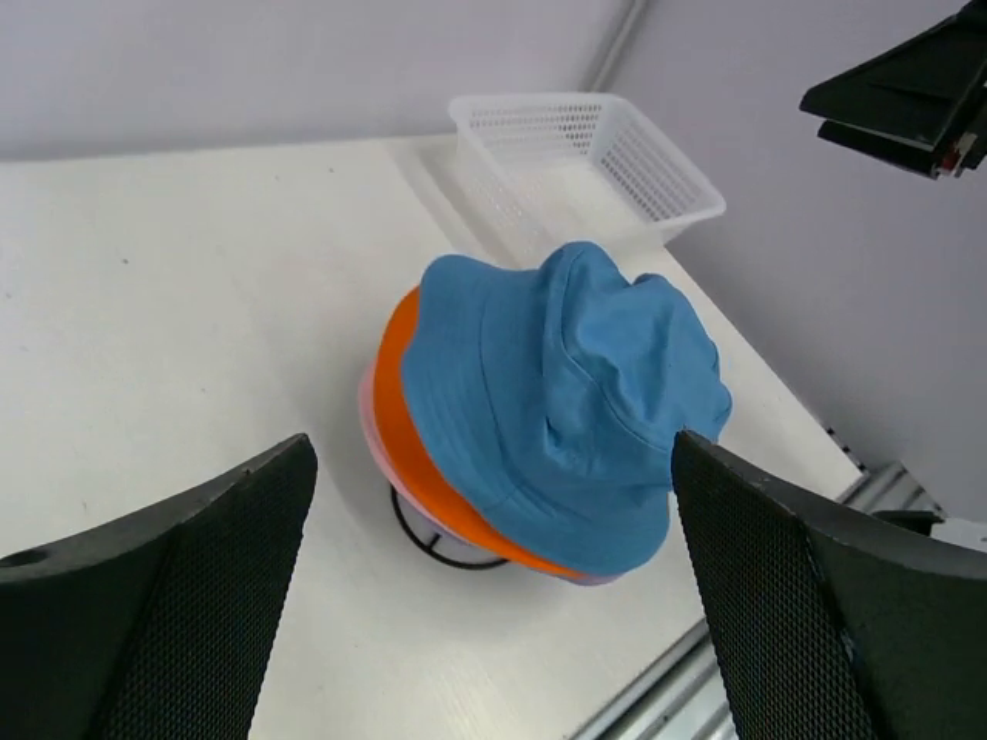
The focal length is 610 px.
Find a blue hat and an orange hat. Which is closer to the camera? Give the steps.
Blue hat: at (562, 393), depth ≈ 32.4 cm
Orange hat: at (395, 387), depth ≈ 37.9 cm
Comparison: 32.4 < 37.9
Answer: blue hat
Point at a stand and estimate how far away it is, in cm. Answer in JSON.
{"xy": [421, 541], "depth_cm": 50.1}
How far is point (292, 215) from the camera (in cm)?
65.9
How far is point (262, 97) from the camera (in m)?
0.701
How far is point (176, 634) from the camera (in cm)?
8.5
